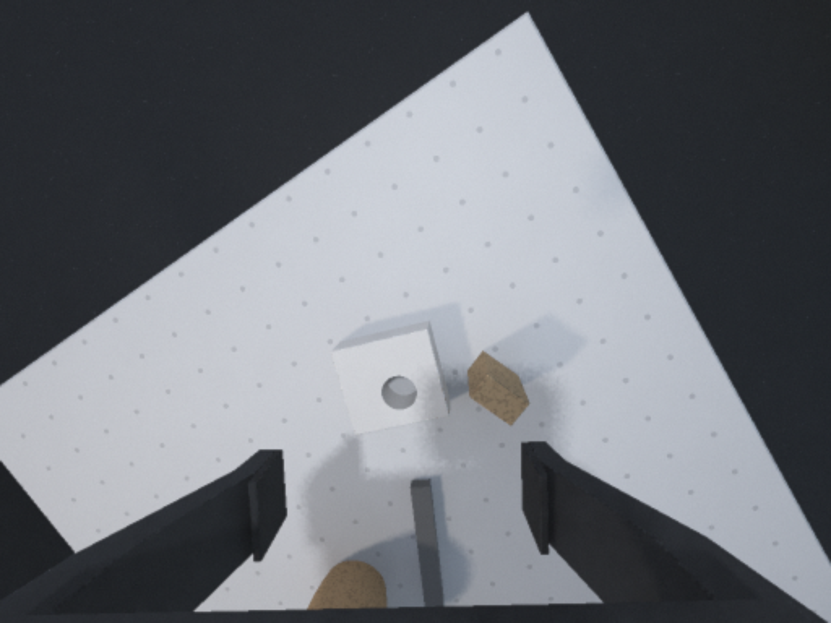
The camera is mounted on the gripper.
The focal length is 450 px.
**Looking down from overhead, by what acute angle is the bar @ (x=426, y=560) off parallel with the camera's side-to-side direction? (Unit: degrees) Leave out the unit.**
84

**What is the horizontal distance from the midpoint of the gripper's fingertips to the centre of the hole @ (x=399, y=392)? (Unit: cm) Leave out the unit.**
3

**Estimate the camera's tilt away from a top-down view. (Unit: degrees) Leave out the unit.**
12

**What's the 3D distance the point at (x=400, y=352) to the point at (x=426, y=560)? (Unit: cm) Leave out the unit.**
17

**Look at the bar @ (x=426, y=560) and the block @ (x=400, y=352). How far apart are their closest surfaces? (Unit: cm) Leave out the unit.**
5

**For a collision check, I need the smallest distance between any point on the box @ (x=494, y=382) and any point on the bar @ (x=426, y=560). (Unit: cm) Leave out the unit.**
8

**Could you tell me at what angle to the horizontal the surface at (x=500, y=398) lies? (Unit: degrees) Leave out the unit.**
1

